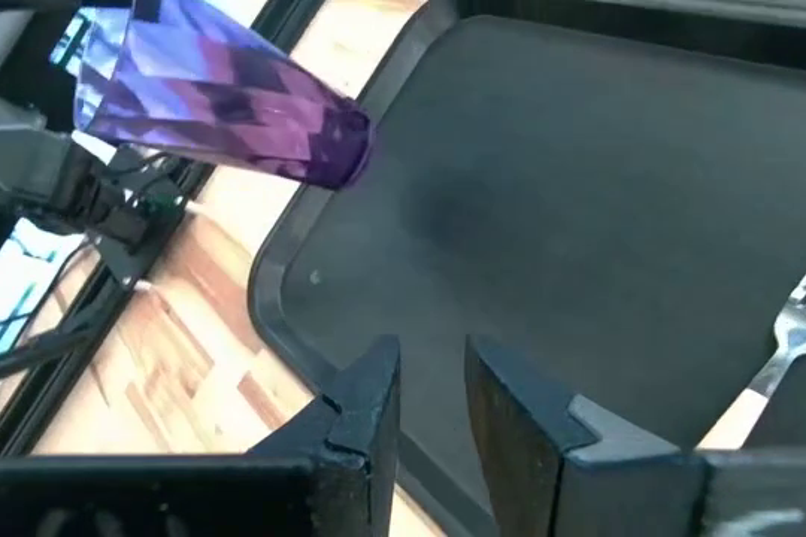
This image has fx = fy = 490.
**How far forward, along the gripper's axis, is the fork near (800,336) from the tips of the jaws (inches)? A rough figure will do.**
Roughly 4 in.

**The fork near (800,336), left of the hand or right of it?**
Right, judging by the image.

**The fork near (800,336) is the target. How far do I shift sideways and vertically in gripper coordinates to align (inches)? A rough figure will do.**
Shift 8 in right and 2 in down.

